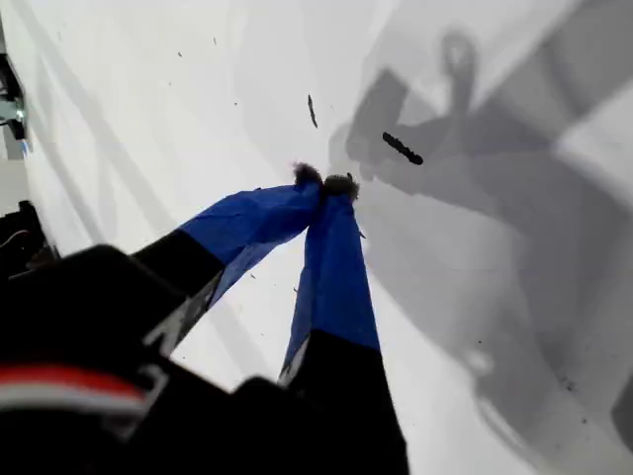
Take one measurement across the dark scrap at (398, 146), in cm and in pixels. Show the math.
True span ≈ 1.9 cm
Opposite edges: (382, 133), (422, 165)
Span in pixels = √((422 − 382)² + (165 − 133)²) = 51 px
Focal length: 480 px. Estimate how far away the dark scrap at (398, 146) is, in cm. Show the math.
Distance from the camera = focal length × true span ÷ span in pixels = 480 × 1.9 ÷ 51 = 17.9 cm
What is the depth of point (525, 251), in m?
0.148
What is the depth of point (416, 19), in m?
0.150
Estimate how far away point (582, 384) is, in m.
0.148
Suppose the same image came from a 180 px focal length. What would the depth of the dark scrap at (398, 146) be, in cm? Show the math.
Distance from the camera = focal length × true span ÷ span in pixels = 180 × 1.9 ÷ 51 = 6.7 cm
